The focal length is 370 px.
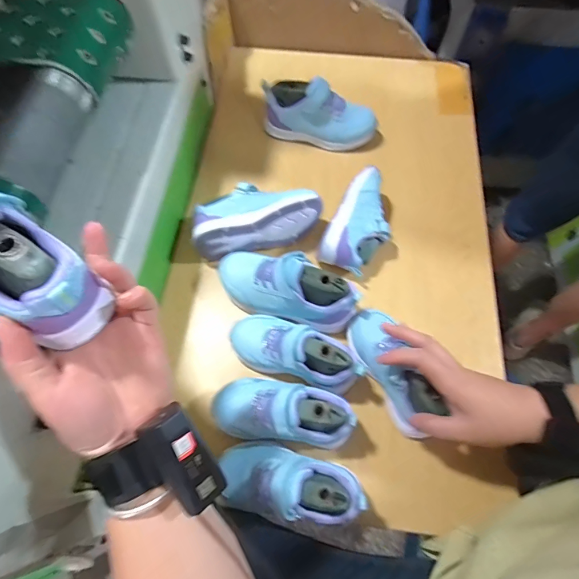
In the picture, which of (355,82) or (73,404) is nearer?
(73,404)

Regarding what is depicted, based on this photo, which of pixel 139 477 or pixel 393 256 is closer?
pixel 139 477

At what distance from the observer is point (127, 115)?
514 millimetres

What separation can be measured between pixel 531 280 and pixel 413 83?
1004 mm

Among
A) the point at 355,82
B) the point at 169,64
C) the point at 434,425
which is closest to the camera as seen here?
the point at 434,425

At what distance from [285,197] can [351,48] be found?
433 mm

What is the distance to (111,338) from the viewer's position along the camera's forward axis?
27.5 cm

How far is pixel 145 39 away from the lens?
472 millimetres

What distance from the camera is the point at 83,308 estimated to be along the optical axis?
246mm

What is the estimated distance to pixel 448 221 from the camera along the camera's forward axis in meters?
0.59

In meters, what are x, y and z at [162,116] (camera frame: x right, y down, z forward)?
(-0.173, -0.236, 0.505)

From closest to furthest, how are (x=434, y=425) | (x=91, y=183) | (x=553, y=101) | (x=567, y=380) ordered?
1. (x=434, y=425)
2. (x=91, y=183)
3. (x=553, y=101)
4. (x=567, y=380)

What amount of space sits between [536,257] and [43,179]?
1.60 metres

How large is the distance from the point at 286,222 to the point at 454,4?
1.02 m

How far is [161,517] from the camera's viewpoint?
0.845 feet

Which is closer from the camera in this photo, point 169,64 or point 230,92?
point 169,64

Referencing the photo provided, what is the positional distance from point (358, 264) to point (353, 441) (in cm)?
23.0

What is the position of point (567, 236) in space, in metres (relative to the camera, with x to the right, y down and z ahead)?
(0.976, -0.186, 1.304)

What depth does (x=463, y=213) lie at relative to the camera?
590 millimetres

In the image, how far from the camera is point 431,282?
0.54 metres

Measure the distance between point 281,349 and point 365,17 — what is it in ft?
2.12

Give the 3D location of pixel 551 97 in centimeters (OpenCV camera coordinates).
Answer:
(79.3, -58.1, 112.1)

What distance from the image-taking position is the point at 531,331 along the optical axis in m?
1.14
